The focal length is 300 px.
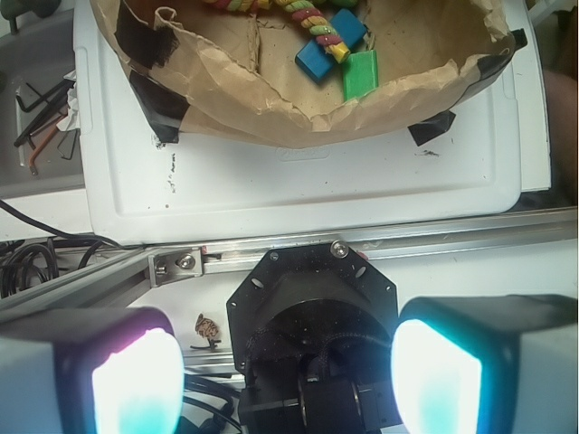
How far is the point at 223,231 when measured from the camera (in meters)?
0.274

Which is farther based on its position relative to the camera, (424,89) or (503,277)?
(503,277)

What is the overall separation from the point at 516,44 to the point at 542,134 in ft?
0.538

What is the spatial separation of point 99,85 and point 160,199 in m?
0.128

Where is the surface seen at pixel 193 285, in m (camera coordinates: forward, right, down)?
(0.279, -0.077, 0.060)

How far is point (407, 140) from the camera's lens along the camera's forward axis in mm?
273

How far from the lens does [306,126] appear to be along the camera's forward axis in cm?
16.7

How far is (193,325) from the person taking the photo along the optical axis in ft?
0.909

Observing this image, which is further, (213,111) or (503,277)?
(503,277)

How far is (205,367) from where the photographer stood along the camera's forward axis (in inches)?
10.73

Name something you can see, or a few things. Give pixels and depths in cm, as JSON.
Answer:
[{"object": "blue block", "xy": [315, 61], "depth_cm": 26.3}]

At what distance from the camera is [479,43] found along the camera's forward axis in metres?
0.183

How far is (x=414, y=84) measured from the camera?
16.1 cm

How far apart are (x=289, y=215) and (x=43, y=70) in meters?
0.355

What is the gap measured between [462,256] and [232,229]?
0.705 ft

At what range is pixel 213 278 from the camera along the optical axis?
27.8cm

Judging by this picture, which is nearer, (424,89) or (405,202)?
(424,89)

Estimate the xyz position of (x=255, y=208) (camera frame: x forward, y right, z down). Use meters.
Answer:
(0.273, -0.018, -0.011)
